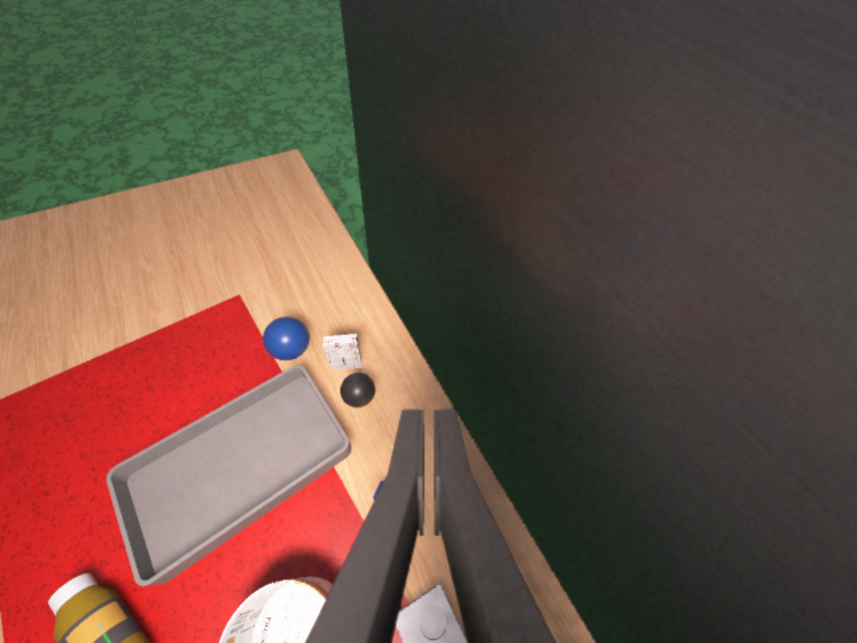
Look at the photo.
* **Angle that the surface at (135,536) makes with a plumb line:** 1 deg
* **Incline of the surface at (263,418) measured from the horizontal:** 0 deg
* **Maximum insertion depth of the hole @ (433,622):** 0.6 centimetres
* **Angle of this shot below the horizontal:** 57 deg
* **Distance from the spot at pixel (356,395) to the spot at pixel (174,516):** 21.9 centimetres
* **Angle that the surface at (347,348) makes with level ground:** 89 deg
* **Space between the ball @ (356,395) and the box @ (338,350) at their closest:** 1.8 centimetres
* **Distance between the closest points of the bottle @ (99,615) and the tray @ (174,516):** 2.0 centimetres
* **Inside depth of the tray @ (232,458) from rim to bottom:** 2.6 centimetres
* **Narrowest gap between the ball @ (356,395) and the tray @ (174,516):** 1.8 centimetres
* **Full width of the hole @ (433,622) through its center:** 2.5 centimetres
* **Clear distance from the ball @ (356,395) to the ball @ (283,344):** 6.7 centimetres
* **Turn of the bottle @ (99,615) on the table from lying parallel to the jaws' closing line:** 39 deg
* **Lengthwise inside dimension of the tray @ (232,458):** 21.0 centimetres
